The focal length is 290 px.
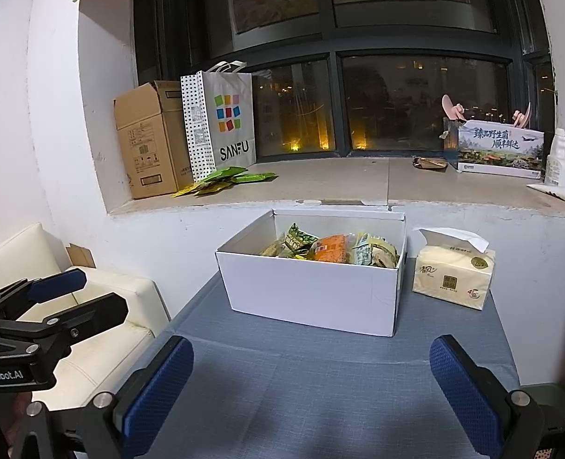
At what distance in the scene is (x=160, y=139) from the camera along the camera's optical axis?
2.797ft

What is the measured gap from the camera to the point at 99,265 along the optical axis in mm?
1049

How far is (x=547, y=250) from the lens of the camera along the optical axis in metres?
0.43

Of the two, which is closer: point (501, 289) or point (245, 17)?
point (501, 289)

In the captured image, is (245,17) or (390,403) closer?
(390,403)

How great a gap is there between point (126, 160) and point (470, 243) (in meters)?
1.06

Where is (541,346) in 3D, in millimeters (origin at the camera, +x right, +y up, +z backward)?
(732, -317, -508)

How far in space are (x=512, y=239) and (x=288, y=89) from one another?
3.139 feet

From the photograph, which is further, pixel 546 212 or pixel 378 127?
pixel 378 127

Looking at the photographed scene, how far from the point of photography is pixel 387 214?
51.2 centimetres

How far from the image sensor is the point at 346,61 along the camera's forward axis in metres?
0.94

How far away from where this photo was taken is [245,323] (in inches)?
18.12

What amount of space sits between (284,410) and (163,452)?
0.17 metres

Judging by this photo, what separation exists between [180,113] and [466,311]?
38.81 inches

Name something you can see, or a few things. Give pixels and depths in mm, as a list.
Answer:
- printed box (500, 149): 639 mm
- windowsill (337, 181): 731 mm
- cardboard carton (151, 140): 860 mm
- tissue pack (453, 274): 390 mm
- SANFU bag (221, 121): 967 mm

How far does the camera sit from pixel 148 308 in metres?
0.90

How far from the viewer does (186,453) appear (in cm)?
24.4

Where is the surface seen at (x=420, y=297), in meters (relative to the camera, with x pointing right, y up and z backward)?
(0.238, -0.115, -0.443)
